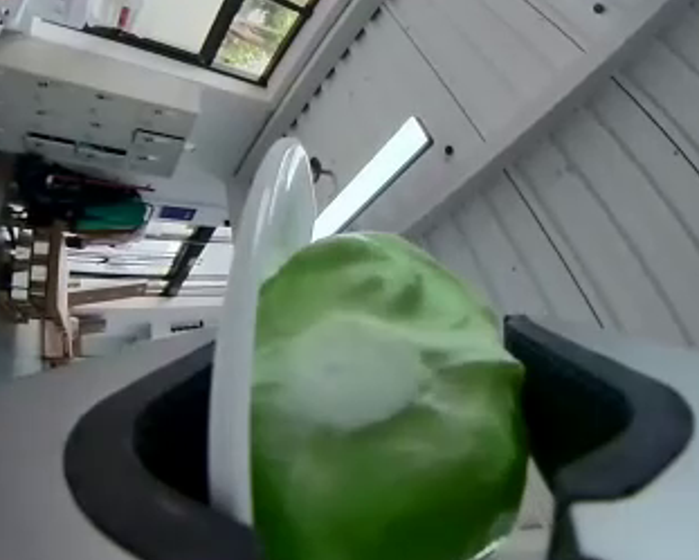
est. distance the spot at 392,223 to the spot at 82,158 (m): 2.58
distance between the spot at 342,199 and the spot at 104,282 (m): 5.10
camera depth of the spot at 174,7 (m): 1.94
the spot at 392,223 camera range (m): 2.01
the spot at 342,199 distance to camera (m): 2.05
3D distance between the spot at 488,147 and the spot at 468,149 (m): 0.26
camera distance the spot at 104,282 minus the spot at 488,147 (m): 3.69
the spot at 468,149 depth from viewpoint (m): 1.73
